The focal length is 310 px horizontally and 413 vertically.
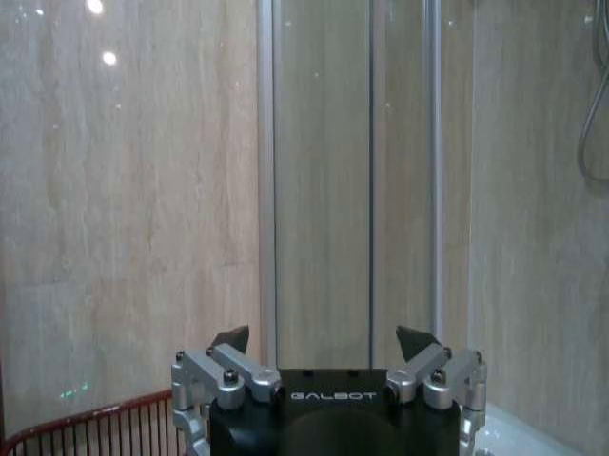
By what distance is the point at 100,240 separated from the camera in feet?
2.050

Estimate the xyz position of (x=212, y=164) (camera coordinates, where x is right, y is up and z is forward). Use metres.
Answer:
(-0.222, 0.116, 0.718)

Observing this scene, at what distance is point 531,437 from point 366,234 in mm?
915

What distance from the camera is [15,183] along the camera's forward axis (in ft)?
1.844

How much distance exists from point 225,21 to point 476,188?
921 millimetres

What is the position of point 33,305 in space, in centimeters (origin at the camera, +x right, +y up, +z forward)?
(-51.8, -10.5, 58.1)

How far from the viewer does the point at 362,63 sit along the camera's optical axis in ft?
1.509

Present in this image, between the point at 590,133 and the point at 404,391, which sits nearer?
the point at 404,391

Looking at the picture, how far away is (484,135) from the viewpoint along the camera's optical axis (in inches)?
42.79

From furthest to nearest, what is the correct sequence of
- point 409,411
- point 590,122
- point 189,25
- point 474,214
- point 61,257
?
point 474,214 > point 590,122 > point 189,25 > point 61,257 > point 409,411

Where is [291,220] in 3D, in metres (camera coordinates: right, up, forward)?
(-0.038, 0.018, 0.690)

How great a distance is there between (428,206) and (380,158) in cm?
8.6

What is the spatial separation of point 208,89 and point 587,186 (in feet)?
3.299

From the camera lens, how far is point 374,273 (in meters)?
0.447

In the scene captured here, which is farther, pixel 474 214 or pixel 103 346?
pixel 474 214

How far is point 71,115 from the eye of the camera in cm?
59.4

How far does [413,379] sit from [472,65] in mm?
1237

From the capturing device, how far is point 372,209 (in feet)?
1.471

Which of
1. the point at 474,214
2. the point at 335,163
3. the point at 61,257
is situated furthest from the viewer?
the point at 474,214

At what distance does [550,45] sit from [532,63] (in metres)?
0.051

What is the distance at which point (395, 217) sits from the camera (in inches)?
16.84

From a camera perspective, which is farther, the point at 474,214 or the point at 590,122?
the point at 474,214

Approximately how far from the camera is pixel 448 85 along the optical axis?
1071mm
